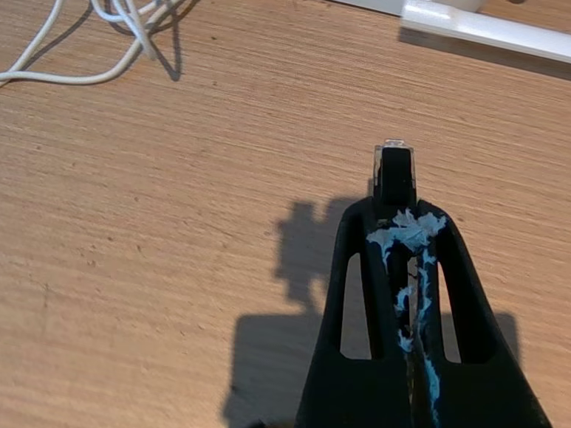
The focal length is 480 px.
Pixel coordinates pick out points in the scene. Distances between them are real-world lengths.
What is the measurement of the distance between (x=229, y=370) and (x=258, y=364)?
1.1cm

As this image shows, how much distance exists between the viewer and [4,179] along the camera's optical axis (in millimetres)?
226

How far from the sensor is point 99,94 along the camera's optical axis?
24.3cm

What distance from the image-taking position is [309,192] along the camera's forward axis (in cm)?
21.4

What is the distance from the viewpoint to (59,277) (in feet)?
0.674

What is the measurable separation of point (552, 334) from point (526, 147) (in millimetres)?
90

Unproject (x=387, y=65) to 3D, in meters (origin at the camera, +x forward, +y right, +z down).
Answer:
(0.241, 0.052, -0.075)

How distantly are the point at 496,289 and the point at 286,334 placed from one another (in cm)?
8.9

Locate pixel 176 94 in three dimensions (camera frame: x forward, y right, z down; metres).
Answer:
(0.241, -0.051, -0.057)

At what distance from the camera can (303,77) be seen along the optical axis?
240mm

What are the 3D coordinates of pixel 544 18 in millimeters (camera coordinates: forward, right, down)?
(251, 142, -109)

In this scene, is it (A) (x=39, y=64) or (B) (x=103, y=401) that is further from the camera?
(A) (x=39, y=64)

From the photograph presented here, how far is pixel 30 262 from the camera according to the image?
0.210 meters

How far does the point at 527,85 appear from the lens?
0.762 ft

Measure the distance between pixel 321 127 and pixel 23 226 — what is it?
0.441ft

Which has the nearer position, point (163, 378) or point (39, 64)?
point (163, 378)

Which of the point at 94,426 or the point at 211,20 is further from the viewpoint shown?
the point at 211,20

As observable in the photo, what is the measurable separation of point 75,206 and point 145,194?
1.15 inches

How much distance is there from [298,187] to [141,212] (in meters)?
0.068

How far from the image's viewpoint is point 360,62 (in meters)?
0.243

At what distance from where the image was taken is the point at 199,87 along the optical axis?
241mm
